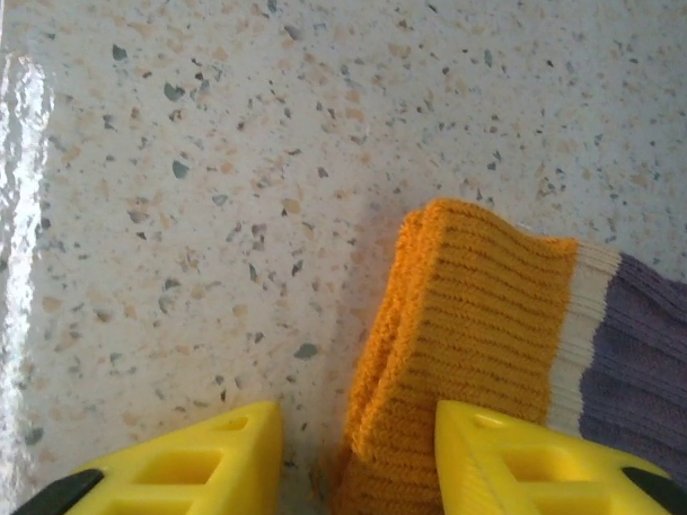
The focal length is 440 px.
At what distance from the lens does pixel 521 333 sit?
10.3cm

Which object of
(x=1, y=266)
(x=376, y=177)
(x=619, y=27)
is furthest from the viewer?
(x=619, y=27)

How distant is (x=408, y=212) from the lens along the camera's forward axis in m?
0.11

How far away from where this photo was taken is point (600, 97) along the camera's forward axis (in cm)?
12.7

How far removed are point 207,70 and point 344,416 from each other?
0.08 meters

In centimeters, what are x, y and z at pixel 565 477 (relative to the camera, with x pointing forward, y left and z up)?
(6.7, -3.4, -3.4)

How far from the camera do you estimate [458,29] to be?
0.378 feet

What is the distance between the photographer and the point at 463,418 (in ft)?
0.26

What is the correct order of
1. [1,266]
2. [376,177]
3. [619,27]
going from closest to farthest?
[1,266], [376,177], [619,27]

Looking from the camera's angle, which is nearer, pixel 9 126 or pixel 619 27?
pixel 9 126

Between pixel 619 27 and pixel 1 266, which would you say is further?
pixel 619 27

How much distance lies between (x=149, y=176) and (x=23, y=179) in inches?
0.89

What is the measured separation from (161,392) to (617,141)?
13.9 cm

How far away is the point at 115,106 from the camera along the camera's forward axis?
9.1 cm

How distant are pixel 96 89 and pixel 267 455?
80 mm

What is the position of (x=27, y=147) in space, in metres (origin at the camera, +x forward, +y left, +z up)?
(0.086, 0.061, 0.022)

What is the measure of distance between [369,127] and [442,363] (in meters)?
0.06

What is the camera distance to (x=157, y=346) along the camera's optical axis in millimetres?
90

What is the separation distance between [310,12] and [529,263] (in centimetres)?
7.9

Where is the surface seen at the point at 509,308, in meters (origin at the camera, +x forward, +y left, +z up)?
(0.102, -0.039, -0.012)

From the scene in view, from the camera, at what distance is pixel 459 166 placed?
0.11m

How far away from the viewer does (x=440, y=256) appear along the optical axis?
9.6cm

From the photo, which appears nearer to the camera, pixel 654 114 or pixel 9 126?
pixel 9 126
